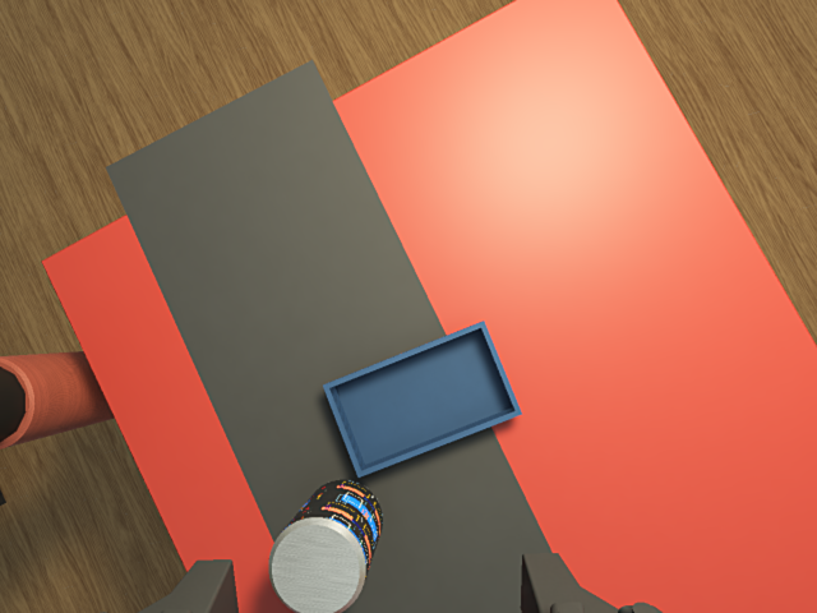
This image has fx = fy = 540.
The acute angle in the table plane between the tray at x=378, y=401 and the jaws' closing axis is 21 degrees.
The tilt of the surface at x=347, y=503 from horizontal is 90 degrees.
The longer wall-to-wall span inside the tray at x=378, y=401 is 15 centimetres.
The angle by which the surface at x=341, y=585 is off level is 0 degrees.
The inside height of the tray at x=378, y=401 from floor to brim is 2 centimetres.
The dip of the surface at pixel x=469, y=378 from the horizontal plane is 0 degrees.
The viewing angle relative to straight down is 5 degrees.
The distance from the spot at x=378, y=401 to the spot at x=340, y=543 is 14 centimetres.
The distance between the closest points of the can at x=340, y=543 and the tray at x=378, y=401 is 1 centimetre.
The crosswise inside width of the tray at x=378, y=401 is 8 centimetres.
